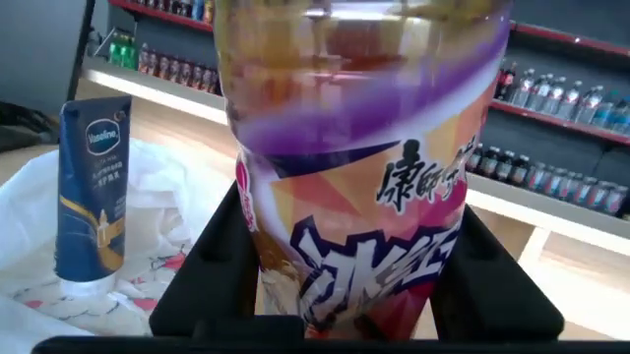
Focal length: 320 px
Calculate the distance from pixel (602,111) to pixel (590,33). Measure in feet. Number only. 1.2
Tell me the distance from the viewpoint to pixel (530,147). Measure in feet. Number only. 5.4
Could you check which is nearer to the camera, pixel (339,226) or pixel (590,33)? pixel (339,226)
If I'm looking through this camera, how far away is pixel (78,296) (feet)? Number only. 1.0
